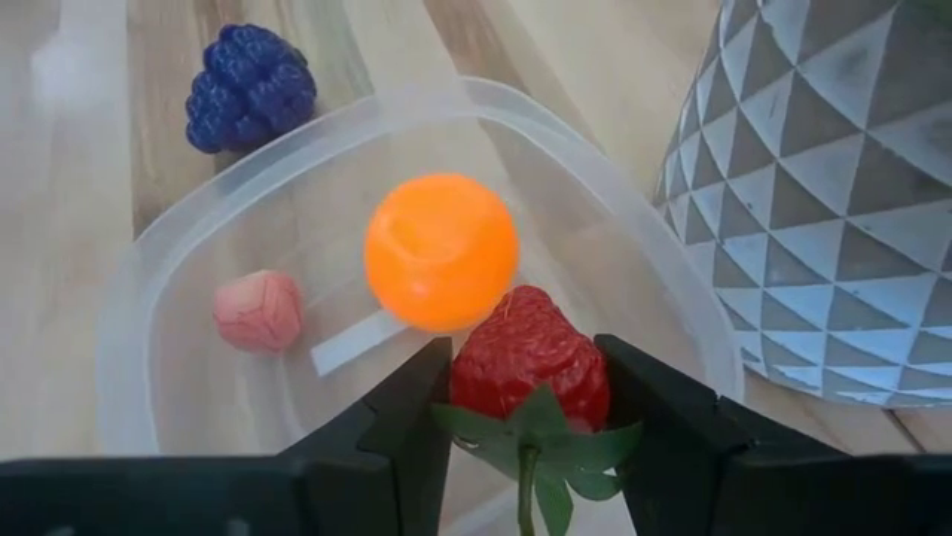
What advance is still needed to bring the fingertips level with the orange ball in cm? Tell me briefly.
4 centimeters ahead.

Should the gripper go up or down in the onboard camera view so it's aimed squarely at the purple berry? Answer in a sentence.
It has to go up to point at the purple berry.

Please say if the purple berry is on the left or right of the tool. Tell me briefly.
Left for the purple berry.

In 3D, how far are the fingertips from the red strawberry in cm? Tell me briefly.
Roughly 2 centimeters.

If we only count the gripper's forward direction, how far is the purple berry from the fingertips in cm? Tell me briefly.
Estimated 13 centimeters.

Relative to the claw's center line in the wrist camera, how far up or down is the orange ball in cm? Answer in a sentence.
You need 1 centimeter up.

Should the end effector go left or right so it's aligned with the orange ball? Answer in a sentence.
Pretty sure it's left.

